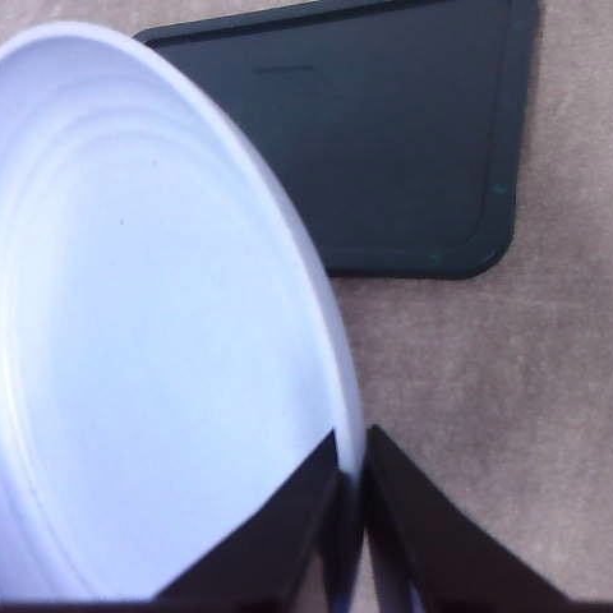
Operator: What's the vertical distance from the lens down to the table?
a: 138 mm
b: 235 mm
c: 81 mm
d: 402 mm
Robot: b
